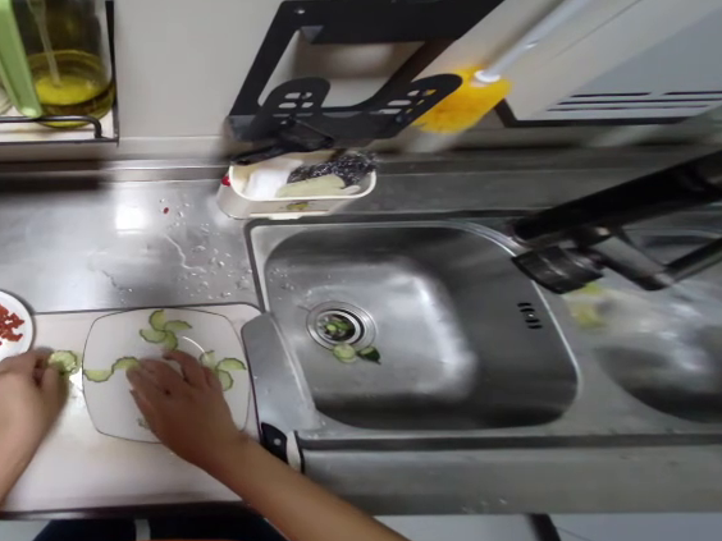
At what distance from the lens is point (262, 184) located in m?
0.549

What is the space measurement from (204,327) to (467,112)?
1.300 feet

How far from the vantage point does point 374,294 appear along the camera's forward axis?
0.852 metres

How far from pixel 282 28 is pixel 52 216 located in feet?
1.260

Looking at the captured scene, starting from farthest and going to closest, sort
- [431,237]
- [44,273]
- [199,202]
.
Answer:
[431,237], [199,202], [44,273]

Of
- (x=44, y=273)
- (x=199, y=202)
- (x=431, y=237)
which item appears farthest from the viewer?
(x=431, y=237)

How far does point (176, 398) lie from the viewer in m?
0.374

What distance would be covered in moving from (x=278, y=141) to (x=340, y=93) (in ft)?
0.346

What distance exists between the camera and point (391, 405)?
2.548 ft

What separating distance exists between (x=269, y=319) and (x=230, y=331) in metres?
0.058

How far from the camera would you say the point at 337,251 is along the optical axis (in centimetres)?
82.5

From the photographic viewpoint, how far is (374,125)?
0.482 m

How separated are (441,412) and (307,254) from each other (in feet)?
1.206

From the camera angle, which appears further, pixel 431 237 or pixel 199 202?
pixel 431 237

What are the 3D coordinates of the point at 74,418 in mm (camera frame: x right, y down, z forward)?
(-273, 224, 384)

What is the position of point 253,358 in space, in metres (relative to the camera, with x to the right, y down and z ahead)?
(-0.108, 0.139, 0.505)

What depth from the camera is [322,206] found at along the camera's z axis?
0.593 m

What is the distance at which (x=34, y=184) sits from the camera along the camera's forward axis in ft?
1.454

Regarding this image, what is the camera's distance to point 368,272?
85.8 cm

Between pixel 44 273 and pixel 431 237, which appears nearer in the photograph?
pixel 44 273

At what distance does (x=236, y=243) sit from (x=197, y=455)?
328 millimetres

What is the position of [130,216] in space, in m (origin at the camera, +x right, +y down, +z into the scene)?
(-0.274, -0.093, 0.502)
